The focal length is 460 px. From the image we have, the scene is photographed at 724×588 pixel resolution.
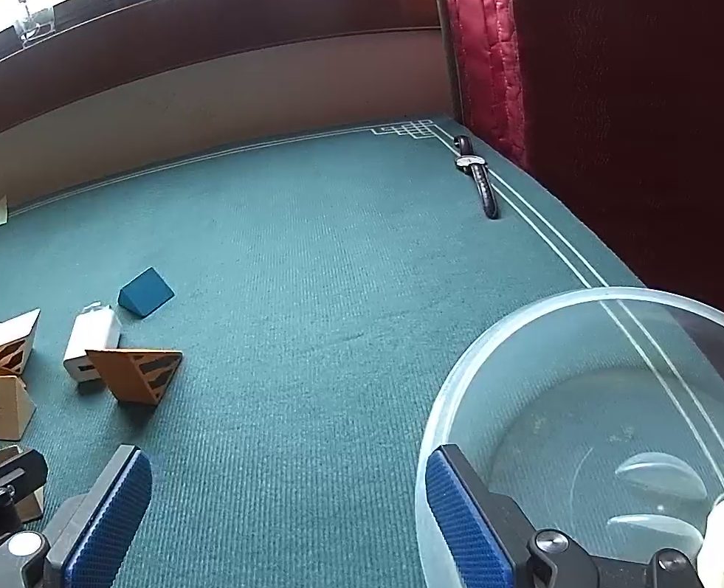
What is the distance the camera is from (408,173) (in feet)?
1.432

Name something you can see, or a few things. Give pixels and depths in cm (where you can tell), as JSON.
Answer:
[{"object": "wristwatch", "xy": [481, 176], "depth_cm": 38.3}, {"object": "clear bowl", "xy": [621, 298]}]

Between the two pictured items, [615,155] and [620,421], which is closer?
[620,421]

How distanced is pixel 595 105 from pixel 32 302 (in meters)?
0.568

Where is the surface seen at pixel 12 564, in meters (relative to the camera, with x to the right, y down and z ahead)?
(-0.060, 0.047, 0.051)

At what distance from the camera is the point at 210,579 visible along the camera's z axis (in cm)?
14.6

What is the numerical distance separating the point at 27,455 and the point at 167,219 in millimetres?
291

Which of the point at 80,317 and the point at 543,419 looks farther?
the point at 80,317

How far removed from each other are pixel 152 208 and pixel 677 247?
2.133ft

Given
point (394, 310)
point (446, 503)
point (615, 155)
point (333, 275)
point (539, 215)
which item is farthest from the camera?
point (615, 155)

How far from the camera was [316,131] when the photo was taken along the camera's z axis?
0.572 metres

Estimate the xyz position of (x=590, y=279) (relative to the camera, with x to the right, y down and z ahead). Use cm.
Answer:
(15.6, -1.2, 28.2)

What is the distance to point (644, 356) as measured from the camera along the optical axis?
224mm

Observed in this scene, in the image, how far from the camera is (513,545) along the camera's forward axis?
7.4 cm

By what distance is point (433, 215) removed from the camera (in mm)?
363

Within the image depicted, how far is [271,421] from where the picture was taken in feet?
0.692

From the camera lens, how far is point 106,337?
244mm

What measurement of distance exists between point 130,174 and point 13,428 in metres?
0.423
